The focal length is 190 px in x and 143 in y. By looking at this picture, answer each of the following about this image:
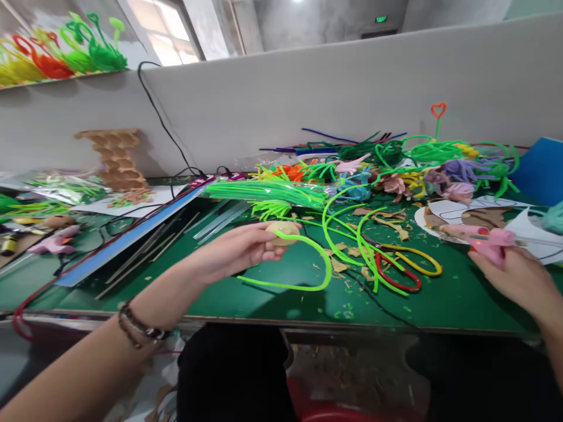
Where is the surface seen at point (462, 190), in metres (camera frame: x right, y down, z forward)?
(0.416, -0.064, 0.389)

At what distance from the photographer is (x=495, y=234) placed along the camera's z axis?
0.805 feet

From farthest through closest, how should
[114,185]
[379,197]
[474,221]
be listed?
1. [114,185]
2. [379,197]
3. [474,221]

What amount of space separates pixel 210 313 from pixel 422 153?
0.587 metres

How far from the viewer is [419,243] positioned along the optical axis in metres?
0.341

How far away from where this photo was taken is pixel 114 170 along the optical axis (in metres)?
0.718

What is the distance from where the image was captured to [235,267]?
0.216m

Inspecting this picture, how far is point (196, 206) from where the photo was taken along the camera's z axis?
58.8 cm

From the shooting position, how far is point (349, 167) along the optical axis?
1.519 feet

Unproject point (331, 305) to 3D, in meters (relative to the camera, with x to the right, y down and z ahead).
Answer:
(0.076, 0.188, 0.273)

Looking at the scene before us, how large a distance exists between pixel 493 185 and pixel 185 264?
0.748 m

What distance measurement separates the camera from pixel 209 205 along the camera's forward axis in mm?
584

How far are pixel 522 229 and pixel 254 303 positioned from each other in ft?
1.672

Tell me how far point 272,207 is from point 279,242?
0.254 m

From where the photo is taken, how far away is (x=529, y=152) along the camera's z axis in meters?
0.402

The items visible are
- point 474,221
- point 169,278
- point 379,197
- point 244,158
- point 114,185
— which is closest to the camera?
point 169,278

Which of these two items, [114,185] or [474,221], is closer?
[474,221]

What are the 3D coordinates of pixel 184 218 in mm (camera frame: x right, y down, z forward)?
(-274, 27, 561)

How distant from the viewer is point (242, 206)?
0.540 m

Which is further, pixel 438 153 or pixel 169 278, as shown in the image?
pixel 438 153

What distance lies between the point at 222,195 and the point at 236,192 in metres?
0.035

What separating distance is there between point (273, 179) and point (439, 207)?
43.0cm

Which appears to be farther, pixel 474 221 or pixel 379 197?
pixel 379 197
